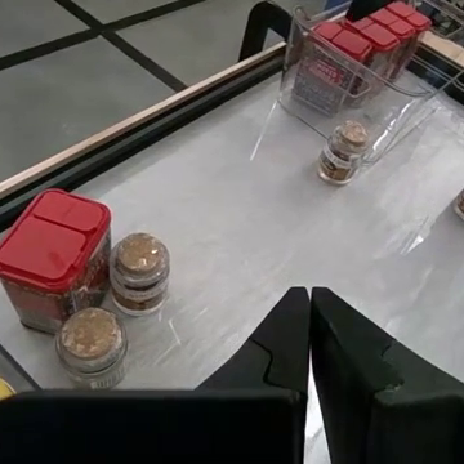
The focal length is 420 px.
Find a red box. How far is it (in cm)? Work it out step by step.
Position in the image: (52, 258)
Edge pixels: (5, 290), (110, 223)
Size in the image = sqrt((110 - 5)**2 + (290 - 223)**2) = 125 px
Real size ~ 7.1 cm
Depth = focal length * real size / size in the image = 420 * 7.1 / 125 = 23.9 cm
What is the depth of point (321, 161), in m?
0.446
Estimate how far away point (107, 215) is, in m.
0.263
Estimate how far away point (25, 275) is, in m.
0.230
